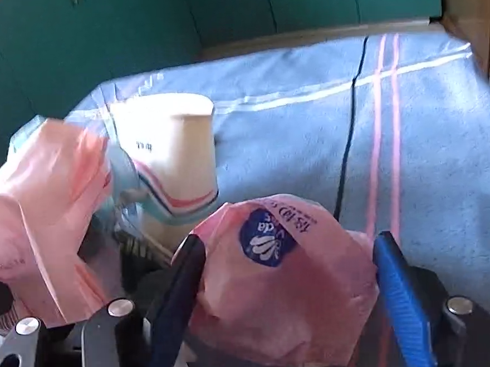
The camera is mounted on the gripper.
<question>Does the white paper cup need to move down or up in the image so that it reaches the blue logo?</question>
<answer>Down</answer>
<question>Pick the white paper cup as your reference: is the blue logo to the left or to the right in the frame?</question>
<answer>Right</answer>
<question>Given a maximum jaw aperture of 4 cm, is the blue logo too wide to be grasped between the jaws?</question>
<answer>No</answer>
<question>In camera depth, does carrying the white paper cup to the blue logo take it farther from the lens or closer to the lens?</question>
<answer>Closer</answer>
